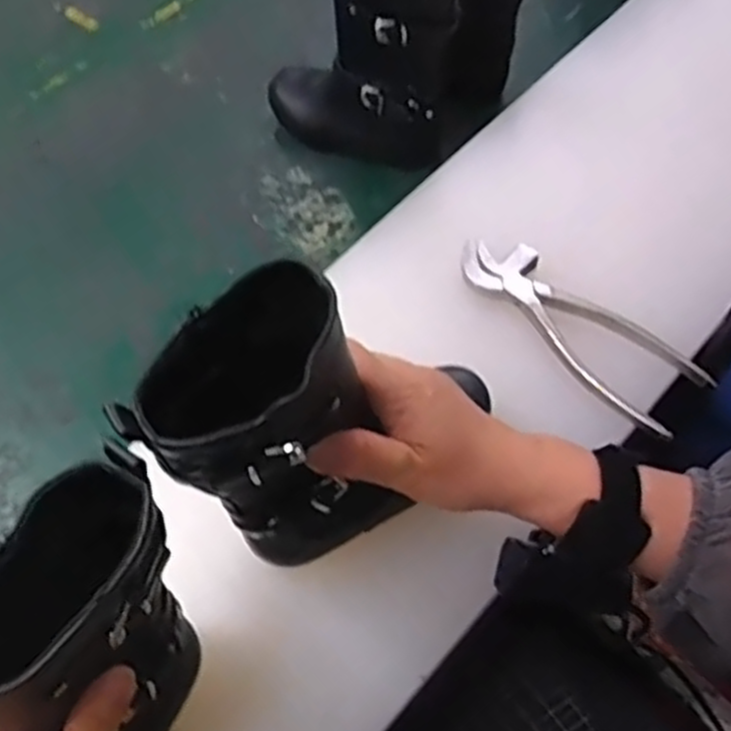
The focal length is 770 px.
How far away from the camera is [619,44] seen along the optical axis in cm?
91.4

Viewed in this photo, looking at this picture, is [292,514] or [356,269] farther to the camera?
[356,269]

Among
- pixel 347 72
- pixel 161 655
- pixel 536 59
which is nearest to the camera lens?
pixel 161 655

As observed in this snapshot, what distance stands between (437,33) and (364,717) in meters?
0.480

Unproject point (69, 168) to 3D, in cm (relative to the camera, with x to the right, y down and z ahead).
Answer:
(-27.9, -18.4, 73.4)

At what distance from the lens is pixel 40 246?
0.671 metres

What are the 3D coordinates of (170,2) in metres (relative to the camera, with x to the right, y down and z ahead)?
(-0.217, -0.398, 0.881)

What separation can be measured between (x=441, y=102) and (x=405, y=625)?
0.444 meters

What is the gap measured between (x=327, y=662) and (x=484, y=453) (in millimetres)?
150

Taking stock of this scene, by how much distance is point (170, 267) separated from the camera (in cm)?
66.4

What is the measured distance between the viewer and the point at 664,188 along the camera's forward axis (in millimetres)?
822

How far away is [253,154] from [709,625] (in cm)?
56.0

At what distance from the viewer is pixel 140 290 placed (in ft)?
2.115

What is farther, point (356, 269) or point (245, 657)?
point (356, 269)

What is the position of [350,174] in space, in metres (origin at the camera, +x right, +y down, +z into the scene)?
(-0.015, -0.170, 0.711)

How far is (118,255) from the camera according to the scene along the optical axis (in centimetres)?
66.8

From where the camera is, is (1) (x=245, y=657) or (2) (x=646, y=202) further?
(2) (x=646, y=202)

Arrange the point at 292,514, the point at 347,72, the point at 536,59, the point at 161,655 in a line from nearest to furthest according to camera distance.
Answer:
the point at 161,655 → the point at 292,514 → the point at 347,72 → the point at 536,59

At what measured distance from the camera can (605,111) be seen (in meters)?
0.855

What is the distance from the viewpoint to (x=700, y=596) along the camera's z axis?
0.388m

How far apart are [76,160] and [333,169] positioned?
0.246 metres

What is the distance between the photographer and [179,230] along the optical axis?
2.275 feet

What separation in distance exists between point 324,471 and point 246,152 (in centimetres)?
45.5
